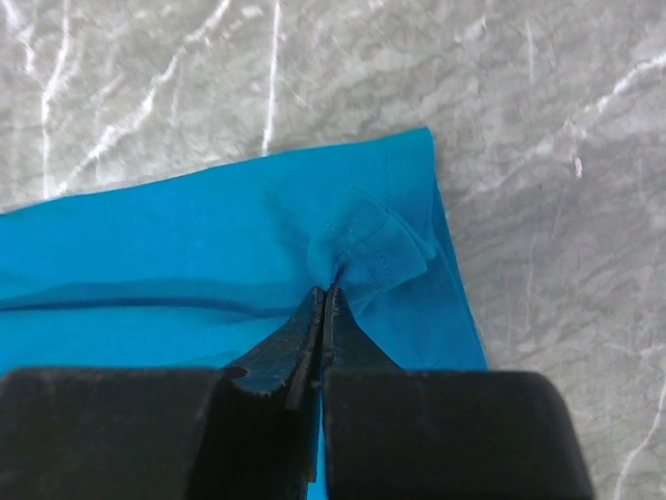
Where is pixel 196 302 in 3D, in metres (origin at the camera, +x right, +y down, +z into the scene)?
(-0.073, 0.027, 0.206)

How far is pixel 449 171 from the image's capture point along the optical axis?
0.201 metres

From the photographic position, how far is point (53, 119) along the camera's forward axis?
19.4 cm

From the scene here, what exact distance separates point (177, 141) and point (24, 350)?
0.432 feet

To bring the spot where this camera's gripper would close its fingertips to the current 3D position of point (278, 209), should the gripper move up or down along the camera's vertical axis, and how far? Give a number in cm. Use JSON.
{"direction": "up", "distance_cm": 3.7}

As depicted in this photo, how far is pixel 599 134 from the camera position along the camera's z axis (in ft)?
0.659

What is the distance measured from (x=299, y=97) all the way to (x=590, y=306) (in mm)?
183

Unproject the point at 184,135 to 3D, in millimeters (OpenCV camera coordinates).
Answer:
(-75, -54, 196)

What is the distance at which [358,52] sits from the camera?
19.3cm

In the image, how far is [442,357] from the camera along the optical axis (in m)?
0.211

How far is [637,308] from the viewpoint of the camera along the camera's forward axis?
213 mm

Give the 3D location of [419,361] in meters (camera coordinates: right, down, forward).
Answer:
(0.040, 0.059, 0.210)

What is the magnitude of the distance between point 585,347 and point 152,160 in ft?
0.791

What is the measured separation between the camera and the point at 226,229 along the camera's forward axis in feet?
0.662

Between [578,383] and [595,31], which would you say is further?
[578,383]

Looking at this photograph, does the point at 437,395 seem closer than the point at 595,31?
Yes

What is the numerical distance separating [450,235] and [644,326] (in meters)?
0.117

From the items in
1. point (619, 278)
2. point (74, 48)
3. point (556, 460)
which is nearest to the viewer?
point (556, 460)

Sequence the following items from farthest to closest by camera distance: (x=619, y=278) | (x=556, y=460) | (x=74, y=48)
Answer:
(x=619, y=278) > (x=74, y=48) > (x=556, y=460)

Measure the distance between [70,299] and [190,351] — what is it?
2.59 inches

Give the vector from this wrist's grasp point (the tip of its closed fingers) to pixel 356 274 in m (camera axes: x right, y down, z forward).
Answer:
(0.012, -0.007, 0.023)

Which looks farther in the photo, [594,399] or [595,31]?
[594,399]

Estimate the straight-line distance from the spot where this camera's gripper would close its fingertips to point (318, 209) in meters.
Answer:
0.062

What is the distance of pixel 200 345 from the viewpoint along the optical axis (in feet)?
0.676

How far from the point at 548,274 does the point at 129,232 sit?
212 mm

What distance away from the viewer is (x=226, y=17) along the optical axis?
0.190 metres

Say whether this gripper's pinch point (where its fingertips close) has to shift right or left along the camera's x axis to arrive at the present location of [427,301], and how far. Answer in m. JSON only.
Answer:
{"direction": "right", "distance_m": 0.049}
